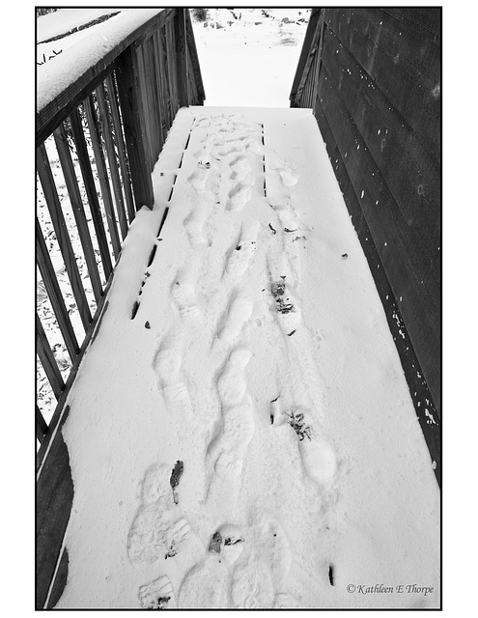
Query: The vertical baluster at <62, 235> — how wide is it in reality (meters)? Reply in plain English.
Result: The width across the vertical baluster at <62, 235> works out to 0.04 metres.
